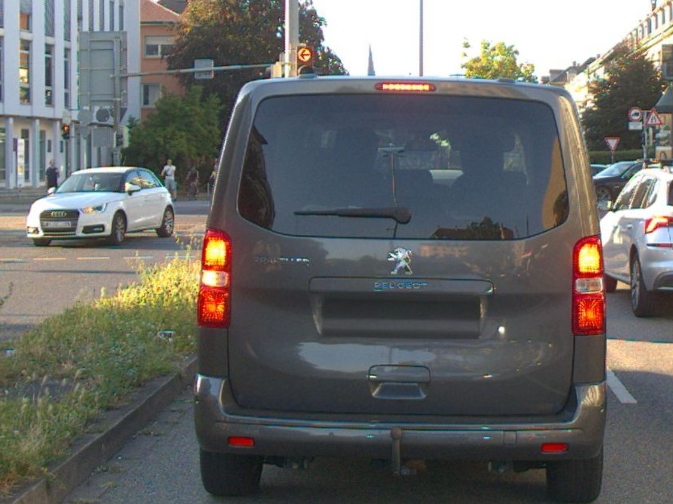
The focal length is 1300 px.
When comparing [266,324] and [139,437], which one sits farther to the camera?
[139,437]

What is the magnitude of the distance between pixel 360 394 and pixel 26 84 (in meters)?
65.9

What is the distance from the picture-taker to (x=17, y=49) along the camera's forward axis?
67856 mm

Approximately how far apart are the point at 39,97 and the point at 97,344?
62471 mm

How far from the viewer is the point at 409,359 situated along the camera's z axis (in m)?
5.51

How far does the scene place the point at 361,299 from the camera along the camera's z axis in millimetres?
5496

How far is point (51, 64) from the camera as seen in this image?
71505mm

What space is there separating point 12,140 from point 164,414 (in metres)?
62.0

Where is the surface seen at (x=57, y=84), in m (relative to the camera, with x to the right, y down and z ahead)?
(-15.06, -8.72, 71.84)

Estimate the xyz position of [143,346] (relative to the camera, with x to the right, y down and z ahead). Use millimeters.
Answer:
(-1181, 553, 8249)

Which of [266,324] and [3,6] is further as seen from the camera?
[3,6]

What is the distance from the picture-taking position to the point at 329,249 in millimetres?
5509

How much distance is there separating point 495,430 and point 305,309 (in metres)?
0.93

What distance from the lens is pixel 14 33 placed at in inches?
2661

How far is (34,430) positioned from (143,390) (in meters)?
1.55

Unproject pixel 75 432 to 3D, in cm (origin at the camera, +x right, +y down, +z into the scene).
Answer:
(-131, 87, 683)

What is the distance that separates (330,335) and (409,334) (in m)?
0.33

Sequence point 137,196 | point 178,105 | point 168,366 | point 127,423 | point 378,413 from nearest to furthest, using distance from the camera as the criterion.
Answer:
point 378,413 < point 127,423 < point 168,366 < point 137,196 < point 178,105

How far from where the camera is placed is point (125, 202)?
83.4 feet

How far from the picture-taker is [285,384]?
562cm

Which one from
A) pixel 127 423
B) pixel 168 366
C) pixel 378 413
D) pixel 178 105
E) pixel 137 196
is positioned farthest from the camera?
pixel 178 105

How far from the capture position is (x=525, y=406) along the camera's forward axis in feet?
18.1

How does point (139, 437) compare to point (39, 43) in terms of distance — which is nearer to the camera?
point (139, 437)
